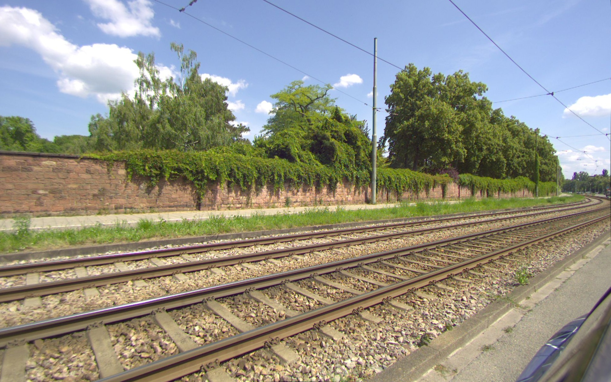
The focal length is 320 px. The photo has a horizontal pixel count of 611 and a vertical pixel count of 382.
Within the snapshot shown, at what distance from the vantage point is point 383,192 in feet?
80.5

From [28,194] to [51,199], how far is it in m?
0.63

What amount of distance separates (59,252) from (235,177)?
30.4 ft

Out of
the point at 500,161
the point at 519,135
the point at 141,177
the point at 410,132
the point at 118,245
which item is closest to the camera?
the point at 118,245

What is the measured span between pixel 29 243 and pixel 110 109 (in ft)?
119

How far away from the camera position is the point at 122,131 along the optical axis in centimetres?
3910

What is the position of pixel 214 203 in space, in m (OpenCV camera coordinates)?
(-4.01, 0.73, 14.66)

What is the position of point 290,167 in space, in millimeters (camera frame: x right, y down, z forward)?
(-598, -1071, 17602)

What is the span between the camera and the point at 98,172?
11.8m

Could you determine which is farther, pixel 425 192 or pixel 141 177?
pixel 425 192

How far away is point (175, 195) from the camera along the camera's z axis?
44.6 feet

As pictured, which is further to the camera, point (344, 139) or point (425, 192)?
point (425, 192)

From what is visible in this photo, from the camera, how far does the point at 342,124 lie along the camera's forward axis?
22029 millimetres

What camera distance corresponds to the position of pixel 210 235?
27.6ft

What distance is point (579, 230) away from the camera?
39.3 ft

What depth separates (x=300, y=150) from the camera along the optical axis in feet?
62.6

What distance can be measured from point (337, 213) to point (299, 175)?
6.08 m

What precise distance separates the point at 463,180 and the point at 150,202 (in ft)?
107

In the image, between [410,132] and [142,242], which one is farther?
[410,132]

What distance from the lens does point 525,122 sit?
2746 inches

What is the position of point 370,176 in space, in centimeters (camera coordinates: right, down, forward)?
(504, -77, 2290)

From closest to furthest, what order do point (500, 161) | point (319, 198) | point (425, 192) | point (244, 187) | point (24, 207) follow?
point (24, 207) → point (244, 187) → point (319, 198) → point (425, 192) → point (500, 161)

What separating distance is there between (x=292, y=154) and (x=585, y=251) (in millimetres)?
13293
